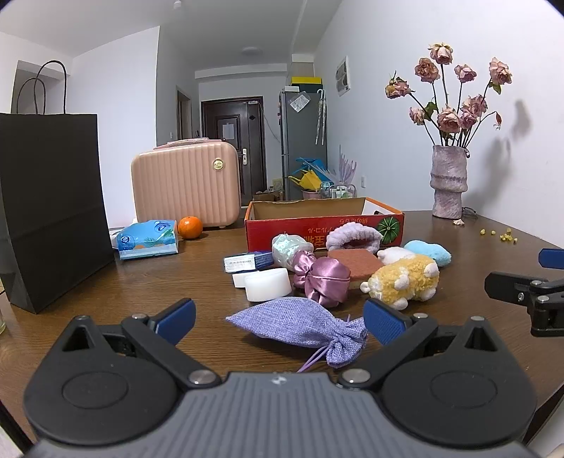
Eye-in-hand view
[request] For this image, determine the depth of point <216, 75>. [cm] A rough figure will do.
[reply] 404 cm.
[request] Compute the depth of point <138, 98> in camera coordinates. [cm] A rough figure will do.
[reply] 236 cm.
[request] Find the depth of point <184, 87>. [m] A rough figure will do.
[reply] 3.45 m.
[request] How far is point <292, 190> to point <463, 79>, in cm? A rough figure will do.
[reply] 283 cm.
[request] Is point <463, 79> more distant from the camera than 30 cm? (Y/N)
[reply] Y.
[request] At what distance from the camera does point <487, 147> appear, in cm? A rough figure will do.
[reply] 70 cm.
